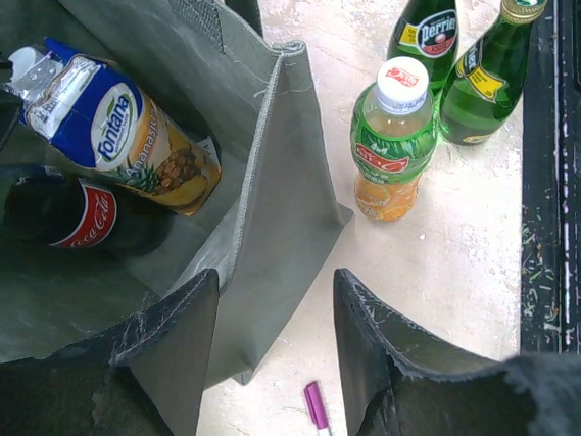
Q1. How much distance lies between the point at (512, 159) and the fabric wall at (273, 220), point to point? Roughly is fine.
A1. roughly 12 inches

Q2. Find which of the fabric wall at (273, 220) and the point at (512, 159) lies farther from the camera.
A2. the point at (512, 159)

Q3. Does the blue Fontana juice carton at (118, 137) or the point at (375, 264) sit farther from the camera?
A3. the point at (375, 264)

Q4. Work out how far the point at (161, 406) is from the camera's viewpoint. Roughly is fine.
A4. roughly 3 inches

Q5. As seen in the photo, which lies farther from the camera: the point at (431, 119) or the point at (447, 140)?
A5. the point at (447, 140)

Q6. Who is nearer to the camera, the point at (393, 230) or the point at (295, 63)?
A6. the point at (295, 63)

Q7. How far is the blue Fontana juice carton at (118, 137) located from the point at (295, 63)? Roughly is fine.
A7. roughly 7 inches

